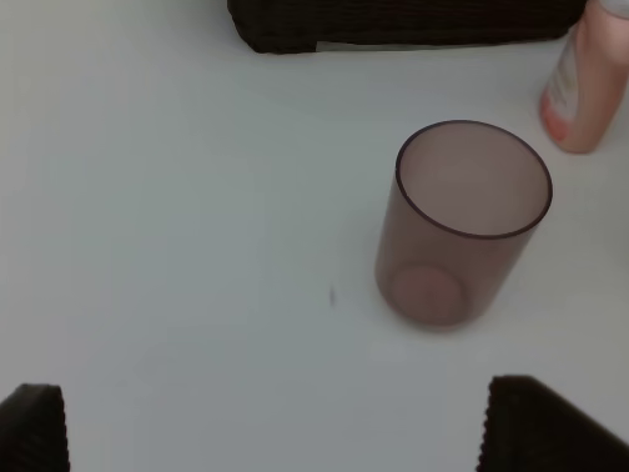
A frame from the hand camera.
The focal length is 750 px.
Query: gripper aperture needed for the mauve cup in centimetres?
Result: Approx. 6.2 centimeters.
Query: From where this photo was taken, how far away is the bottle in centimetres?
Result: Approx. 41.9 centimeters.
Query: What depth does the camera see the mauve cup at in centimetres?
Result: Approx. 37.7 centimeters.
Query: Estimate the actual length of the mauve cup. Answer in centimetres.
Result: Approx. 10.5 centimeters.
